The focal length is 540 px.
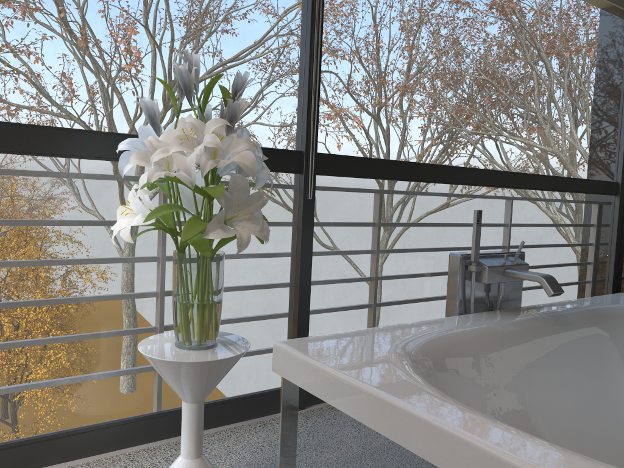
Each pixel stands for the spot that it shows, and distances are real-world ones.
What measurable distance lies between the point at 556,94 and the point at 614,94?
3061 mm

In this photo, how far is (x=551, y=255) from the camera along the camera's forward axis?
4734 millimetres

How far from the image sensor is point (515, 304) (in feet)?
7.22

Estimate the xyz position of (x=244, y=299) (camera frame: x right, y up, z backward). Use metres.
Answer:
(-0.42, -0.44, -3.34)

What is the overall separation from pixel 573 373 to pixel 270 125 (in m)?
12.9

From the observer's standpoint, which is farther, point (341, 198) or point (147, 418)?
point (341, 198)

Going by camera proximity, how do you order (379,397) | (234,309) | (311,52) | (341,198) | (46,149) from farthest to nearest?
(341,198), (234,309), (311,52), (46,149), (379,397)

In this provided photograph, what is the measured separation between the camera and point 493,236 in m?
4.25

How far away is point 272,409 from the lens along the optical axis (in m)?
2.21

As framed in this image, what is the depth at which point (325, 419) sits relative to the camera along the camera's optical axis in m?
2.19

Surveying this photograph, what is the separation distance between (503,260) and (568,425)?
614mm

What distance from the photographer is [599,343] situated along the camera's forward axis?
209 cm

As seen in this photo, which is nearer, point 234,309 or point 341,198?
point 234,309

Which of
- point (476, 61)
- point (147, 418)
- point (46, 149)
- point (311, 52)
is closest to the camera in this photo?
point (46, 149)

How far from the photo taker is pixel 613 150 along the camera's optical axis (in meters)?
7.05

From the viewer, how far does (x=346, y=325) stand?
3527 millimetres

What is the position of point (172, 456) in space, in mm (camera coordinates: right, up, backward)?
(-475, -775, -1836)

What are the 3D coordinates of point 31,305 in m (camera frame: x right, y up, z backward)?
(-2.63, -0.72, -5.06)

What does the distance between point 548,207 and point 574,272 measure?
43.7 ft

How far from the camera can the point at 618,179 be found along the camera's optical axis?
3686 mm

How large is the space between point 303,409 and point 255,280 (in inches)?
50.5

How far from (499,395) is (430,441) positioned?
0.79 meters
